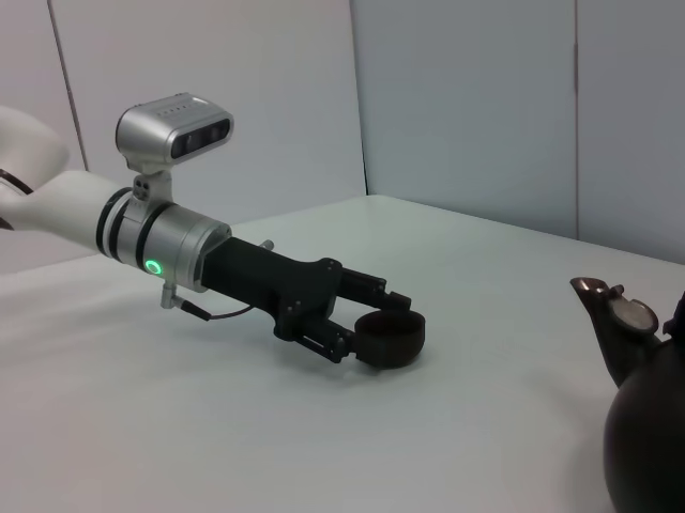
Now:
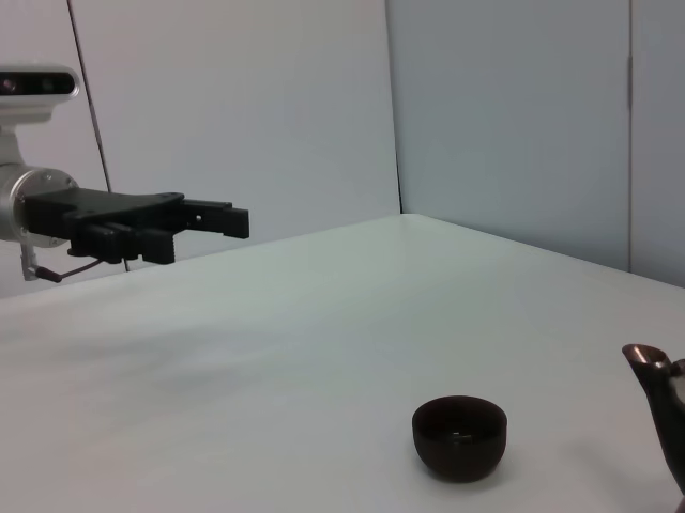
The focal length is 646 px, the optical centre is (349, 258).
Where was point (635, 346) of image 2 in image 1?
[580, 279]
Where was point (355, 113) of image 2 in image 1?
[322, 99]
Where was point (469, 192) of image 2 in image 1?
[430, 172]
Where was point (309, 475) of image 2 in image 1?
[304, 409]
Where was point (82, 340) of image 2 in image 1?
[73, 312]
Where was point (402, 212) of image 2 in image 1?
[368, 193]
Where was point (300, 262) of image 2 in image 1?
[274, 239]
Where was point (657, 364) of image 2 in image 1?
[598, 290]
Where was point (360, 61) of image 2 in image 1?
[325, 49]
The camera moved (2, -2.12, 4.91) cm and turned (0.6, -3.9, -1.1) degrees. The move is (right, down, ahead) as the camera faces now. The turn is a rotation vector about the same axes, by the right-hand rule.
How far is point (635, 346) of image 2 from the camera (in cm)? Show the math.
In image 1: (580, 279)
Lens distortion: small
Without the rotation = (580, 279) rotated by (-0.6, 3.9, 1.1) degrees = (630, 291)
Parallax in y = 291 - 346 = -55 px
Pixels from centre = 291 - 258 = 33 px
Depth = (focal length * move down - pixels from centre * move ahead) / parallax = (646 * (-2.12) - 33 * 4.91) / (-55) = (-1369.52 - 162.03) / (-55) = -1531.55 / (-55) = 27.8 cm
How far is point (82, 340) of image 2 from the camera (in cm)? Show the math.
In image 1: (73, 312)
Lens distortion: small
Without the rotation = (73, 312) rotated by (-0.6, 3.9, 1.1) degrees = (122, 313)
Parallax in x = 122 - 82 = 40 px
Pixels from centre = 122 - 349 = -227 px
Depth = (focal length * move right - pixels from centre * move ahead) / parallax = (646 * 2 - (-227) * 4.91) / 40 = (1292 - (-1114.57)) / 40 = 2406.57 / 40 = 60.2 cm
